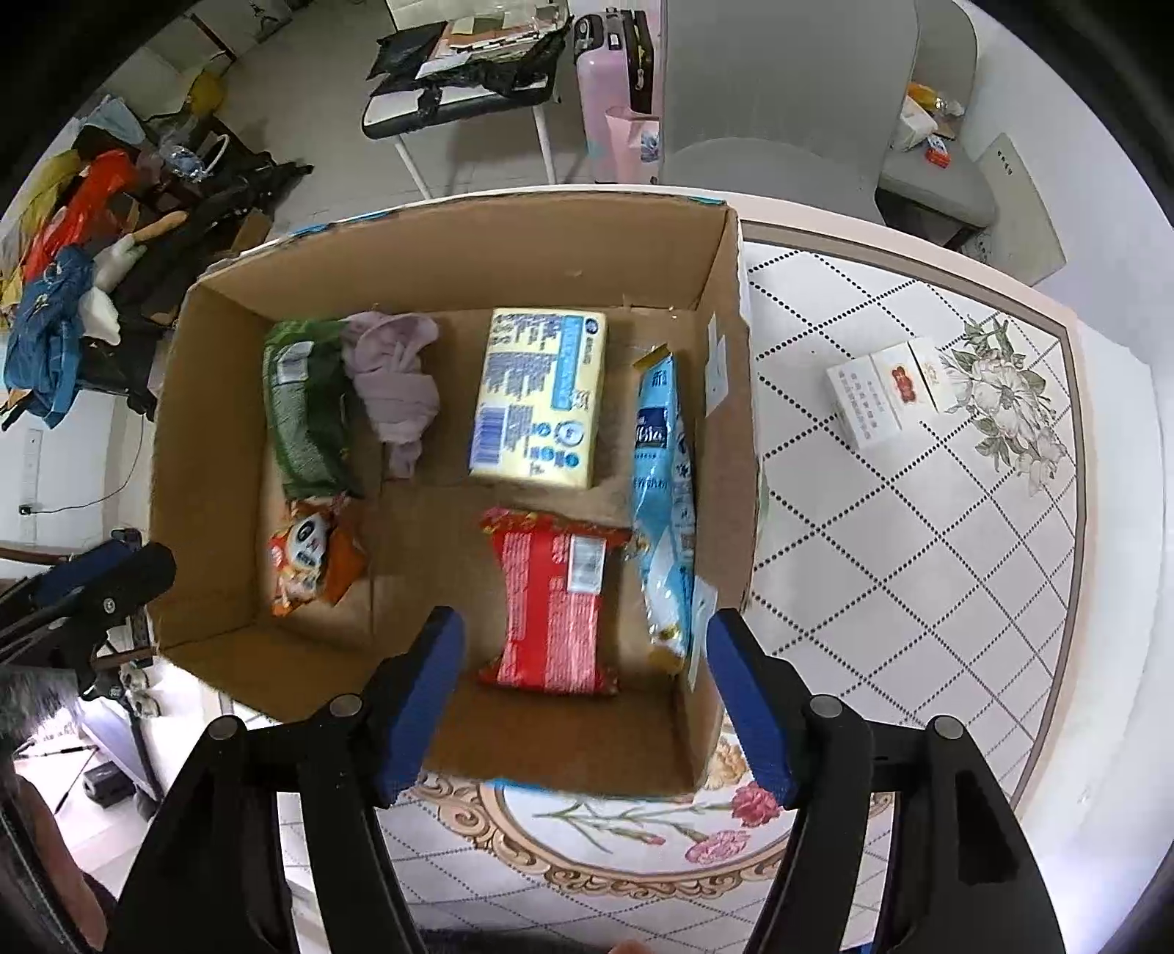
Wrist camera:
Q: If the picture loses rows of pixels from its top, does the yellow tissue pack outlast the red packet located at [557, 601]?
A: no
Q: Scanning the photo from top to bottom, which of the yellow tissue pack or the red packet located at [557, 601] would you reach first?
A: the yellow tissue pack
